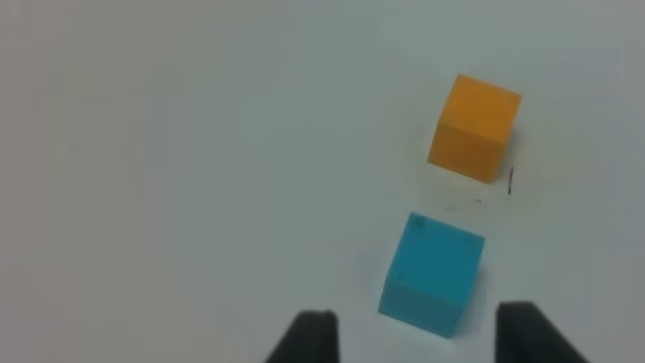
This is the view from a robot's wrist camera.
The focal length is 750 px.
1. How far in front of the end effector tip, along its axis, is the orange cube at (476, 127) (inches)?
11.5
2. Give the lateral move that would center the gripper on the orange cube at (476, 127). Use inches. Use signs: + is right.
2.3
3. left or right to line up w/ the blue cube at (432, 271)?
right
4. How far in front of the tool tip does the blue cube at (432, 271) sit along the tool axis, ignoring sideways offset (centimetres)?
21.2
